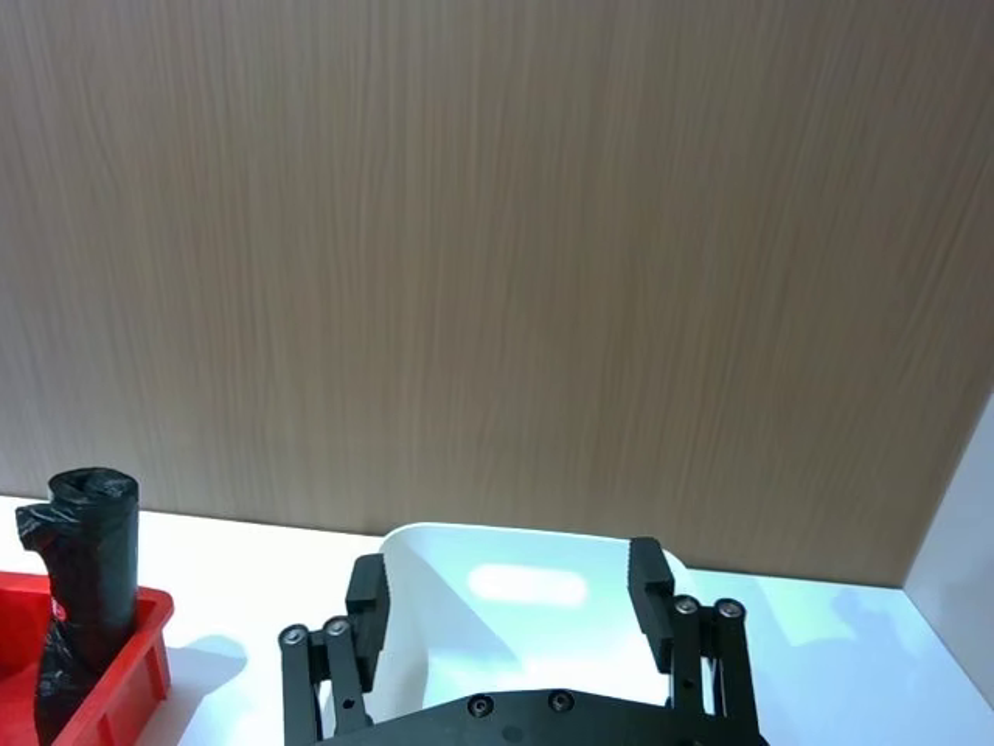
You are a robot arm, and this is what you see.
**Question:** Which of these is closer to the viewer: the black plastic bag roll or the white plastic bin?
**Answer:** the black plastic bag roll

